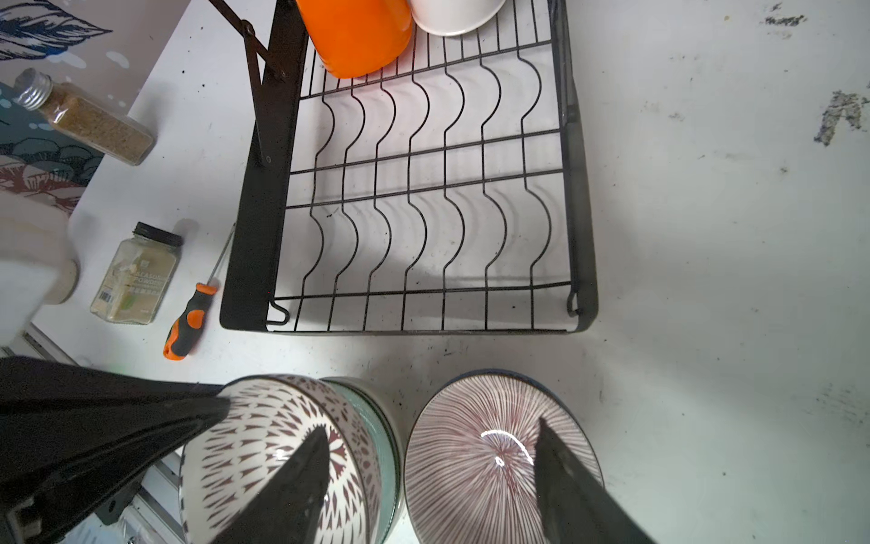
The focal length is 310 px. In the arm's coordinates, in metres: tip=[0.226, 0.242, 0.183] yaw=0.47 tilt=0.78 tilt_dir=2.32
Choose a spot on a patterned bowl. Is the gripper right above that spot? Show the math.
Patterned bowl: at (231, 459)
Going straight down, the gripper lands at: (475, 396)
Offset right in the image ≈ -0.139 m
Offset up in the image ≈ -0.030 m
Image right, in the arm's axes = (cos(yaw), sin(yaw)) = (cos(0.47), sin(0.47)) = (0.892, 0.453)
Image up, in the arm's axes = (-sin(yaw), cos(yaw)) = (-0.453, 0.892)
Move = offset right × image right + offset up × image up = -0.139 × (0.892, 0.453) + (-0.030) × (-0.453, 0.892) = (-0.110, -0.090) m
Target = tip + move = (0.226, 0.242) + (-0.110, -0.090) = (0.116, 0.152) m
Length of the move = √((-0.110)² + (-0.090)²) = 0.142 m
Lined up (within 0.02 m)? 0.142 ≥ 0.02, so no
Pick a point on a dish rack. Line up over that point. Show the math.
Dish rack: at (415, 214)
Going straight down, the gripper lands at: (475, 396)
Offset right in the image ≈ -0.055 m
Offset up in the image ≈ 0.147 m
Image right, in the arm's axes = (cos(yaw), sin(yaw)) = (cos(0.47), sin(0.47)) = (0.892, 0.453)
Image up, in the arm's axes = (-sin(yaw), cos(yaw)) = (-0.453, 0.892)
Move = offset right × image right + offset up × image up = -0.055 × (0.892, 0.453) + 0.147 × (-0.453, 0.892) = (-0.116, 0.106) m
Target = tip + move = (0.226, 0.242) + (-0.116, 0.106) = (0.110, 0.348) m
Length of the move = √((-0.116)² + 0.106²) = 0.157 m
Lined up before the move (within 0.02 m)? 0.157 ≥ 0.02, so no
